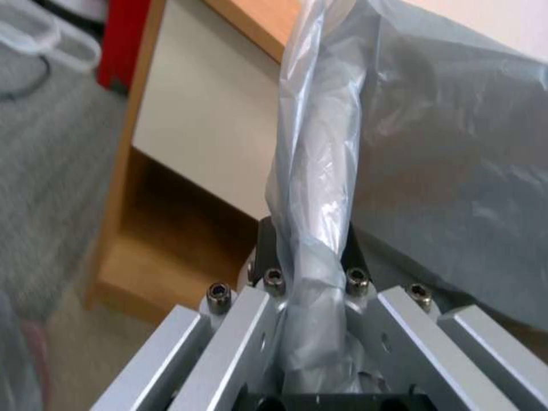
1. Can you tell how far point [82, 198] is from the camera (inches)? No need to be exact.
22
2. I need to know which of point [20, 45] and point [27, 335] is farther from the camera.
point [20, 45]
3. From where this photo was taken, how far away is point [76, 133] (inches)? No need to be exact.
25
4. Find the depth of point [20, 256]. Report lengths in inches. No need to be exact.
18
5. Range to point [19, 248] (inches)? No need to be exact.
18
